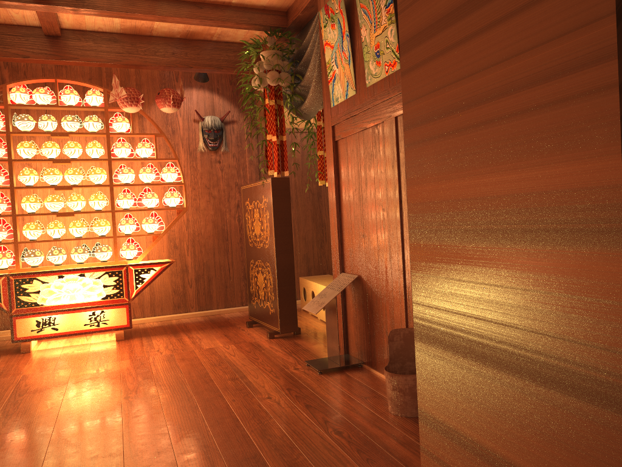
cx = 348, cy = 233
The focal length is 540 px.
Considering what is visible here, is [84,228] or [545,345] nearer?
[545,345]

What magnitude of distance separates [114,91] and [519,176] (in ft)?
15.5

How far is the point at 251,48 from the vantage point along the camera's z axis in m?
4.23

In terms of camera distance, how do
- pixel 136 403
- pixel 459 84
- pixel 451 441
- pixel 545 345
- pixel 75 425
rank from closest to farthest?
pixel 545 345 < pixel 459 84 < pixel 451 441 < pixel 75 425 < pixel 136 403

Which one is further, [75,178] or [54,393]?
[75,178]

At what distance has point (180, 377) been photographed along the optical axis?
3.27 meters

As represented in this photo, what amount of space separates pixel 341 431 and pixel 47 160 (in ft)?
11.6

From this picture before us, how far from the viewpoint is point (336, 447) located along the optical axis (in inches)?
84.5

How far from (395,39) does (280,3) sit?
1.75m

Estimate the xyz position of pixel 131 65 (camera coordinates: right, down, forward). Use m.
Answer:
(-1.82, -1.41, 4.51)

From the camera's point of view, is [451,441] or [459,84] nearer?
[459,84]

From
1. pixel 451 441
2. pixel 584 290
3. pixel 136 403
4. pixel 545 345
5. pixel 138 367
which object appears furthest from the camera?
pixel 138 367

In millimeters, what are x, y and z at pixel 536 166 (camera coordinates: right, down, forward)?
(95, -34, 272)

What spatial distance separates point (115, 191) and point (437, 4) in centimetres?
536

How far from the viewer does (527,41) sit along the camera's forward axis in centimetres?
27

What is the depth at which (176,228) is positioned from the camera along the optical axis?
5.40 m

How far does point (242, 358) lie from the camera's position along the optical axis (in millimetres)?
3640

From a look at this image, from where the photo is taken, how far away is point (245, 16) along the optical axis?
4040 millimetres

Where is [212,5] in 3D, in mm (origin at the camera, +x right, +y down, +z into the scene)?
(-1001, -1674, 3942)

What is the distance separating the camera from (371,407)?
257 centimetres

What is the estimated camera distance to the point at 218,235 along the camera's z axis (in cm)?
557

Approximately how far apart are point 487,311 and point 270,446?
2084 millimetres

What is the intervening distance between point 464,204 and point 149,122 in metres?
5.48
